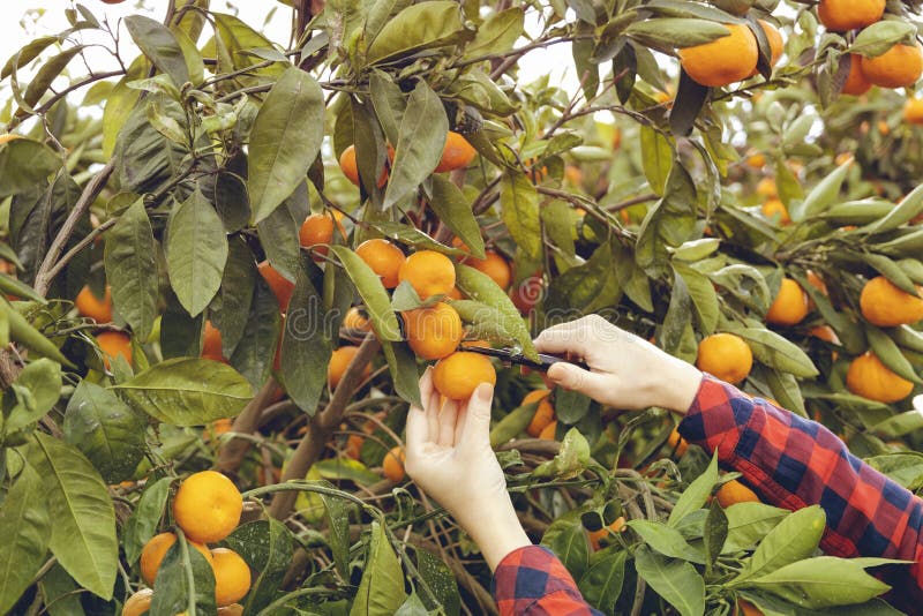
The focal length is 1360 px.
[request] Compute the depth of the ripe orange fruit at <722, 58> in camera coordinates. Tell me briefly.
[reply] Approximately 124 centimetres.
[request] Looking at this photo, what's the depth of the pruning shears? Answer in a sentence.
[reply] It's roughly 121 centimetres from the lens.
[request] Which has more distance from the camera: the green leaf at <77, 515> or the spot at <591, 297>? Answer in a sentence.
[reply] My answer is the spot at <591, 297>.
